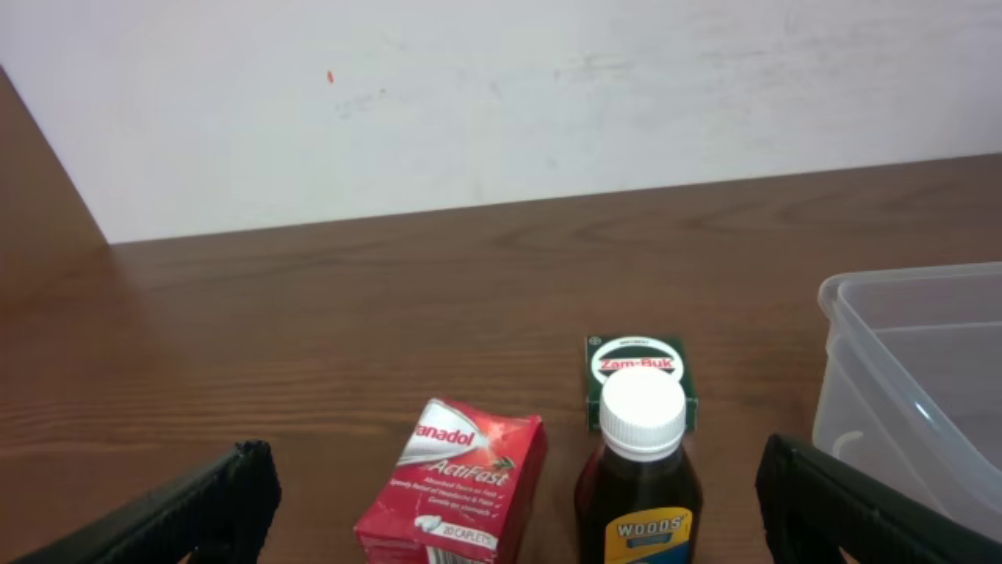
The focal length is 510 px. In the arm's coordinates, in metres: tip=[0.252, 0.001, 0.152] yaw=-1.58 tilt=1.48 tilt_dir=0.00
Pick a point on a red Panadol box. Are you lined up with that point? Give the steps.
Red Panadol box: at (446, 516)
Spot straight below the gripper: below the image
Gap right in the image ≈ -0.039 m
Gap up in the image ≈ 0.080 m
Image right, in the arm's axes = (cos(yaw), sin(yaw)) = (cos(-1.58), sin(-1.58)) = (-0.009, -1.000)
Image up, in the arm's axes = (-sin(yaw), cos(yaw)) = (1.000, -0.009)
Move = gap right × image right + gap up × image up = -0.039 × (-0.009, -1.000) + 0.080 × (1.000, -0.009) = (0.080, 0.038) m
Goal = tip + move = (0.252, 0.001) + (0.080, 0.038) = (0.332, 0.039) m
Distance to move = √(0.080² + 0.038²) = 0.089 m
Lined up (within 0.02 m)? 0.089 ≥ 0.02, so no
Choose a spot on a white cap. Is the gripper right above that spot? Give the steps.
White cap: at (642, 408)
Spot straight below the gripper: below the image
Gap right in the image ≈ 0.043 m
Gap up in the image ≈ 0.065 m
Image right, in the arm's axes = (cos(yaw), sin(yaw)) = (cos(-1.58), sin(-1.58)) = (-0.009, -1.000)
Image up, in the arm's axes = (-sin(yaw), cos(yaw)) = (1.000, -0.009)
Move = gap right × image right + gap up × image up = 0.043 × (-0.009, -1.000) + 0.065 × (1.000, -0.009) = (0.065, -0.044) m
Goal = tip + move = (0.252, 0.001) + (0.065, -0.044) = (0.317, -0.043) m
Distance to move = √(0.065² + (-0.044)²) = 0.078 m
Lined up (within 0.02 m)? 0.078 ≥ 0.02, so no
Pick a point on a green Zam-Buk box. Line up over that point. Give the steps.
Green Zam-Buk box: at (614, 353)
Spot straight below the gripper: below the image
Gap right in the image ≈ 0.058 m
Gap up in the image ≈ 0.193 m
Image right, in the arm's axes = (cos(yaw), sin(yaw)) = (cos(-1.58), sin(-1.58)) = (-0.009, -1.000)
Image up, in the arm's axes = (-sin(yaw), cos(yaw)) = (1.000, -0.009)
Move = gap right × image right + gap up × image up = 0.058 × (-0.009, -1.000) + 0.193 × (1.000, -0.009) = (0.192, -0.060) m
Goal = tip + move = (0.252, 0.001) + (0.192, -0.060) = (0.444, -0.059) m
Distance to move = √(0.192² + (-0.060)²) = 0.201 m
Lined up before the move (within 0.02 m)? 0.201 ≥ 0.02, so no
